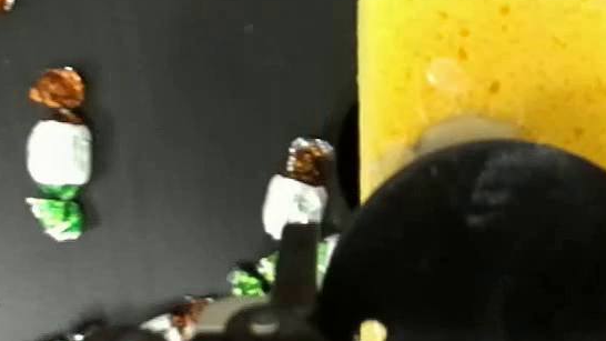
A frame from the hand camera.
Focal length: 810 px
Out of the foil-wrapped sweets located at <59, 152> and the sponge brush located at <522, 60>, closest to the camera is the sponge brush.
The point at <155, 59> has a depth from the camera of 29.8cm.
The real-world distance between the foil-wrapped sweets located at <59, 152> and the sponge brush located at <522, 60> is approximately 17.7cm.
